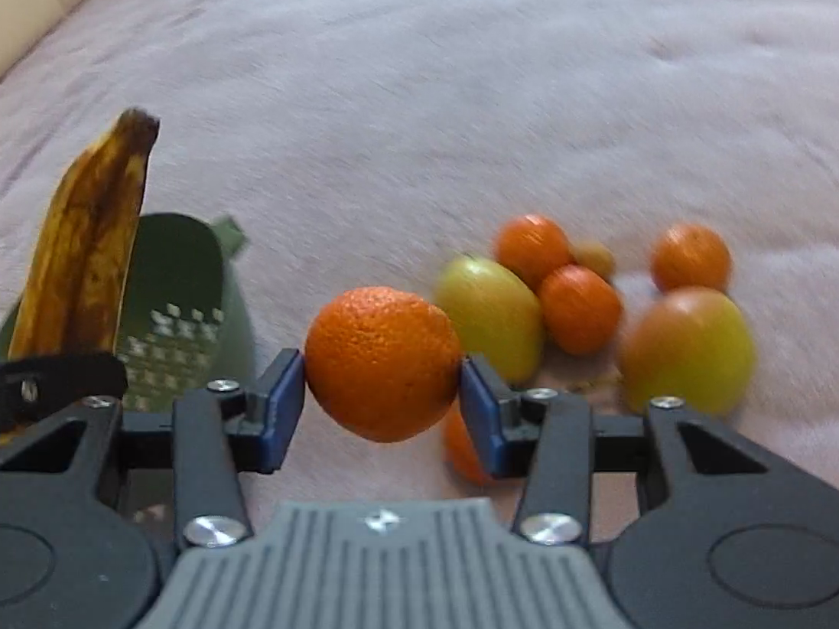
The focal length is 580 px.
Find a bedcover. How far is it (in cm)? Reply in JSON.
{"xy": [545, 21], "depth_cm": 55.5}
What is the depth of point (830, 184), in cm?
30.4
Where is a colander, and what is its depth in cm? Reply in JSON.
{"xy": [178, 311], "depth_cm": 39.0}
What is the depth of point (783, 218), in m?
0.30
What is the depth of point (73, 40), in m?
1.10
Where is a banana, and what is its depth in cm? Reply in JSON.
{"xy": [87, 258], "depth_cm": 16.3}
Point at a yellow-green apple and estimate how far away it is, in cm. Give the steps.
Location: (488, 314)
Edges: (438, 278), (542, 350)
Span in the image = √((542 − 438)² + (350 − 278)²) = 126 px
True span ≈ 6.5 cm
Distance = focal length × true span / span in the image = 580 × 6.5 / 126 = 29.9 cm
